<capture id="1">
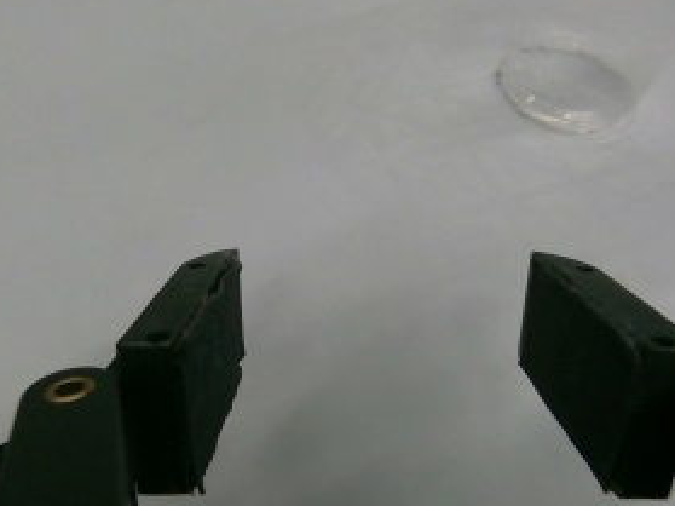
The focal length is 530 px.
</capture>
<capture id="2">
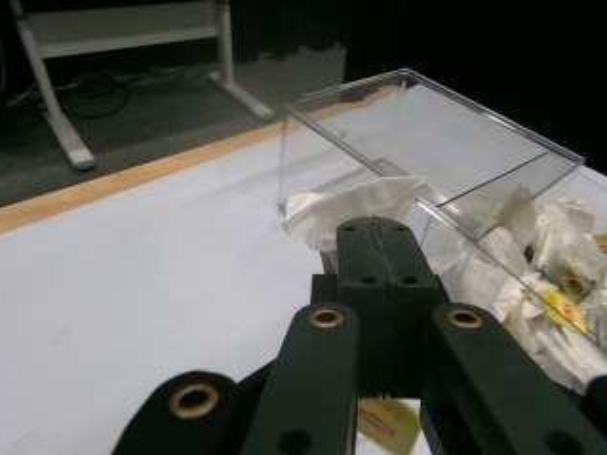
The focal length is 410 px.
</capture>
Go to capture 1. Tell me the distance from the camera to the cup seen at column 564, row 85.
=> It's 19.2 cm away.
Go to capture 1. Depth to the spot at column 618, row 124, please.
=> I'd estimate 18.2 cm.
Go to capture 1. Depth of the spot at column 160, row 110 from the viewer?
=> About 18.1 cm.
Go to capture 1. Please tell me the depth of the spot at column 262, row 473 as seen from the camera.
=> It's 11.7 cm away.
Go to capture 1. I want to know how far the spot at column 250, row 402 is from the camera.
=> Maybe 12.6 cm.
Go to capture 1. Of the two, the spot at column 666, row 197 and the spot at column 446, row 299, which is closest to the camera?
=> Should be the spot at column 446, row 299.
